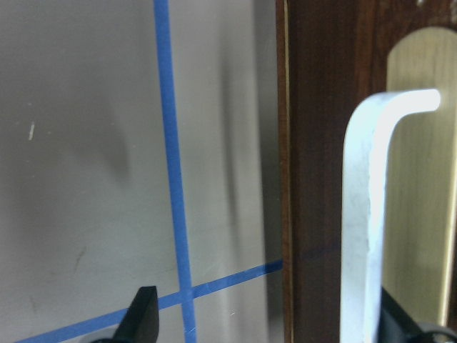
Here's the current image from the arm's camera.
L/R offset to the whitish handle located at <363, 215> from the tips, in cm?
Should be 3.7 cm to the right.

